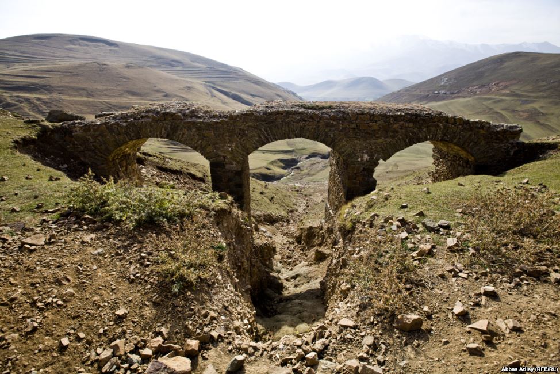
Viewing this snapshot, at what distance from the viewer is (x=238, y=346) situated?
4.03 meters

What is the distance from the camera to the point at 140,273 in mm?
4586

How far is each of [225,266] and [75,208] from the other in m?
2.95

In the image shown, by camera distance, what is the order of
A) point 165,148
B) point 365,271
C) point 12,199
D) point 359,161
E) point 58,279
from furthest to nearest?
point 165,148, point 359,161, point 12,199, point 365,271, point 58,279

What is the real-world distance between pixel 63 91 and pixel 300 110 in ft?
269

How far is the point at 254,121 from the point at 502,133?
7971mm

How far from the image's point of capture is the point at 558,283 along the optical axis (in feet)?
14.2

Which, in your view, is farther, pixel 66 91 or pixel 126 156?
pixel 66 91

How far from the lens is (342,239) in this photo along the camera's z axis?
7.13m

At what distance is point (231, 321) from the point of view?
4.49 meters

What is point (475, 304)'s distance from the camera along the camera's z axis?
13.5 ft

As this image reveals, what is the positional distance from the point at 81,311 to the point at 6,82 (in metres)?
88.8

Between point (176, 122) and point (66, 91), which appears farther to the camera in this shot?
point (66, 91)

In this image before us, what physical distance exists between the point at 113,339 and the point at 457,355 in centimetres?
399

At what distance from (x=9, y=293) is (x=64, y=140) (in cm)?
762

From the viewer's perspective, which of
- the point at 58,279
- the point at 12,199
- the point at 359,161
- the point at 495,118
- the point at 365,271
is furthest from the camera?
the point at 495,118

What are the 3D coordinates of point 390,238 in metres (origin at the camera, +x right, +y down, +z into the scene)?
(1.97, 0.92, 5.55)

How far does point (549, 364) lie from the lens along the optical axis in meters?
3.19

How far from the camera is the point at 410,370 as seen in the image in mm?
3496

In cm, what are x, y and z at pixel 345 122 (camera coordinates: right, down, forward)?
(199, -196, 938)

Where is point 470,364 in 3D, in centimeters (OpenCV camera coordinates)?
(207, 192, 336)

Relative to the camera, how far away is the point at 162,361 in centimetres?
347

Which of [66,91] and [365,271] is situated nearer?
[365,271]
